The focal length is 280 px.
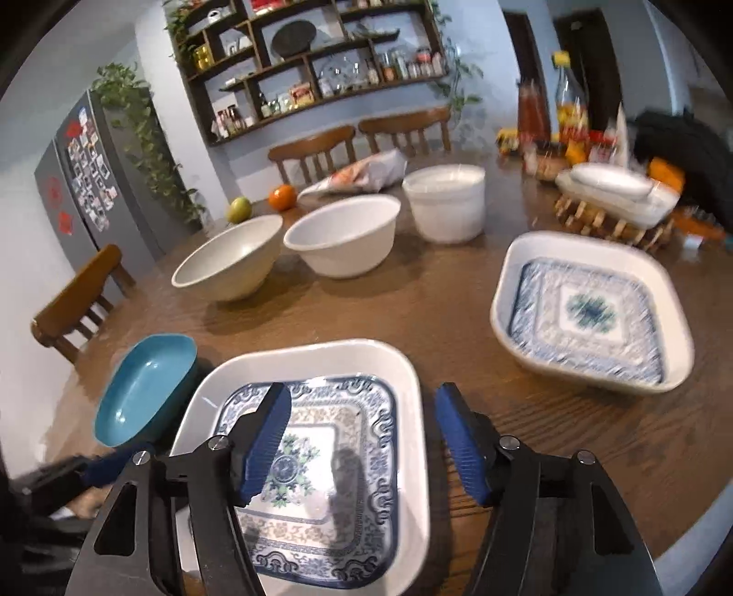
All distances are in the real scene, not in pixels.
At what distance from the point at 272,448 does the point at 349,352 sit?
0.087 meters

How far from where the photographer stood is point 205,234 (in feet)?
2.089

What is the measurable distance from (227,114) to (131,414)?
1.567m

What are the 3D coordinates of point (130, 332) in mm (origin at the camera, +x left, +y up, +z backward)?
(364, -29, -329)

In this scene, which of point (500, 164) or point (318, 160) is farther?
point (318, 160)

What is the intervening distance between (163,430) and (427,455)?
0.590ft

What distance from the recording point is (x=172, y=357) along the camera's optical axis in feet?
0.741

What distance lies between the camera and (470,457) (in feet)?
0.220

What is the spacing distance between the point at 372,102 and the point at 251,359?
1.461 m

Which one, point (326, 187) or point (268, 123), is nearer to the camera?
point (326, 187)

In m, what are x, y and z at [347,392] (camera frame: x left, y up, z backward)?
(0.010, -0.046, -0.159)

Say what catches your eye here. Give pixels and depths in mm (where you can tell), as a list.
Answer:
- large off-white bowl (229, 262)
- teal plate (147, 385): 212 mm
- smaller white bowl (447, 202): 229 mm

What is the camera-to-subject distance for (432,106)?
3.717 ft

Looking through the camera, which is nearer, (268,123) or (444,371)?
(444,371)

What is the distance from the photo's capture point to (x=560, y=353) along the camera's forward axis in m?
0.136

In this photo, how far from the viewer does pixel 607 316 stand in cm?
14.1

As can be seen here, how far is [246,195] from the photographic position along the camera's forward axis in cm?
147.2

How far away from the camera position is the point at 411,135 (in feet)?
3.823
